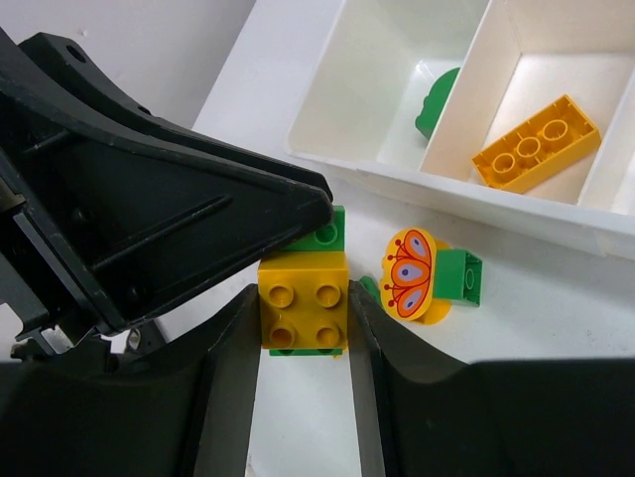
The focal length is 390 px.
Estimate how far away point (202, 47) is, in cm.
62.2
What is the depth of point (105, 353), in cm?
39.6
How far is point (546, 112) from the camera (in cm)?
23.0
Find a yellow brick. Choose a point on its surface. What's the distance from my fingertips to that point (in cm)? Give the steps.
Where the fingertips would meet: at (305, 292), depth ≈ 14.9 cm
Yellow brick: at (303, 303), depth ≈ 13.7 cm
Forward = object depth - fingertip depth = 13.7 - 14.9 = -1.2 cm
Right of the fingertips ≈ 0.0 cm
Down from the fingertips ≈ 0.2 cm
Distance = √(forward² + right² + down²) = √((-1.2)² + 0.0² + 0.2²) = 1.2 cm
